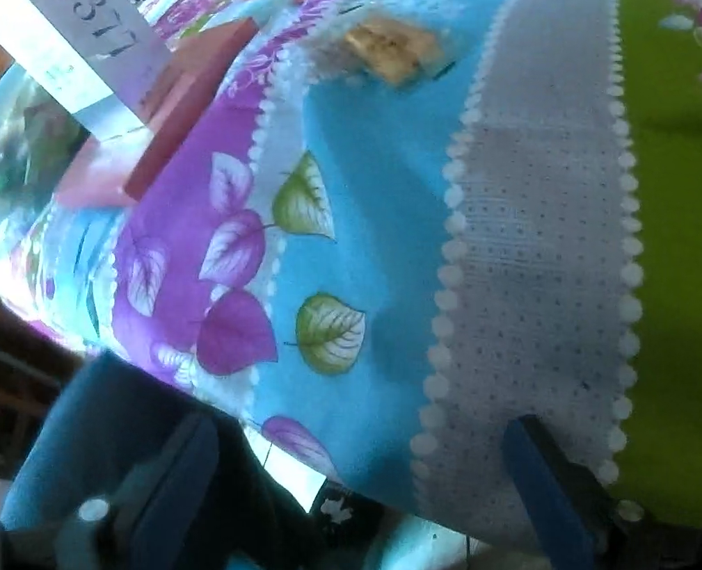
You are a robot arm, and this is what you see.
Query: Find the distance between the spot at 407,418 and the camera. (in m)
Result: 0.117m
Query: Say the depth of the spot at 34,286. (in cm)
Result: 29.5cm
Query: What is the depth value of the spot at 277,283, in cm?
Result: 16.4cm
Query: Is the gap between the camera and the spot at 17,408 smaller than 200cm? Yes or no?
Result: yes
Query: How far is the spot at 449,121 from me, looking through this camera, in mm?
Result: 149mm
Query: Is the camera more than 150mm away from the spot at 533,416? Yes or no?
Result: no
